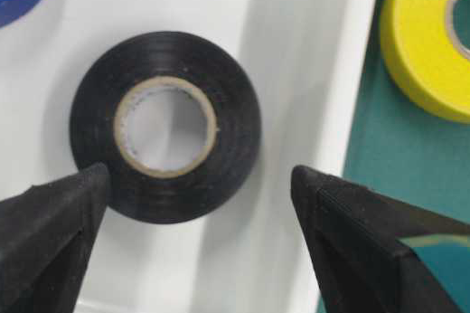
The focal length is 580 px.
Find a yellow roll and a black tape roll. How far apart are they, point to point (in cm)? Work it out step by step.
Yellow roll: pixel (437, 71), depth ≈ 20.4 cm
Black tape roll: pixel (177, 56), depth ≈ 20.4 cm
Gap in the image plane ≈ 9.3 cm
Depth gap = 20.4 - 20.4 = 0.0 cm
Total distance = sqrt(gap in the image plane^2 + depth gap^2) = sqrt(9.3^2 + 0.0^2) = 9.3 cm
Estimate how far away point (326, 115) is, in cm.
18.2
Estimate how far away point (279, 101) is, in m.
0.22
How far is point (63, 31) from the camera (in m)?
0.23
